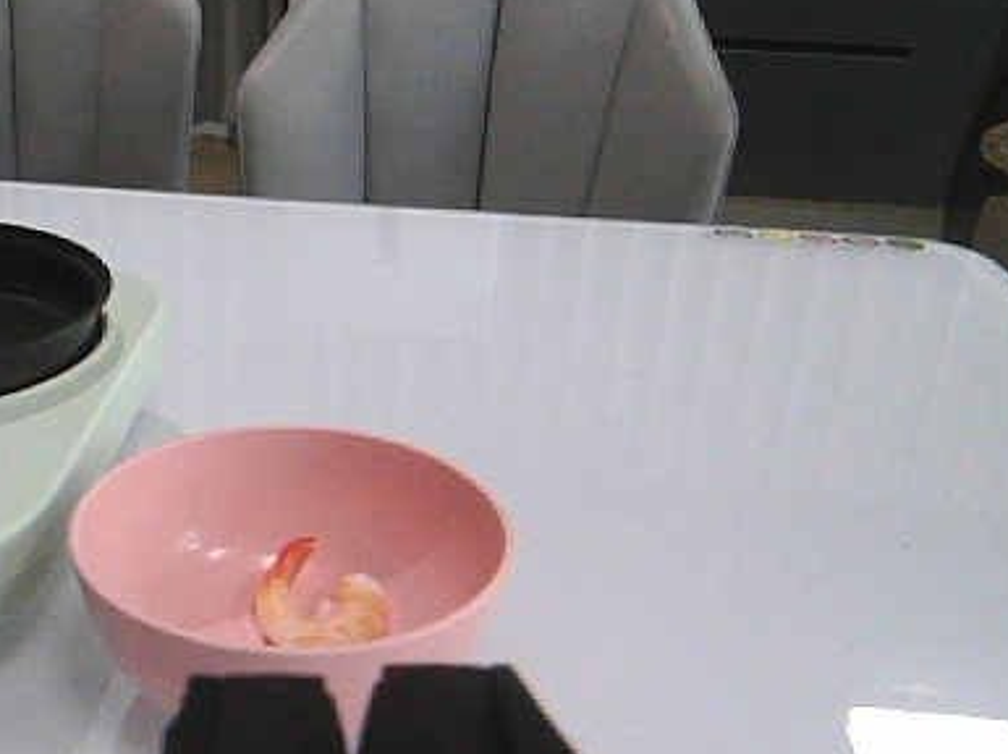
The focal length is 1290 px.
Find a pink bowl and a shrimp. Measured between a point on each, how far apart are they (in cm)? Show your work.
Pink bowl: pixel (176, 538), depth ≈ 42.3 cm
Shrimp: pixel (349, 616), depth ≈ 41.5 cm
Offset across the image ≈ 6.2 cm
Depth offset = 42.3 - 41.5 = 0.8 cm
Total distance = √(offset across the image² + depth offset²) = √(6.2² + 0.8²) = 6.3 cm
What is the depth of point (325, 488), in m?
0.44
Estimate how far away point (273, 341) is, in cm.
66.8
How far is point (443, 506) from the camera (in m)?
0.42
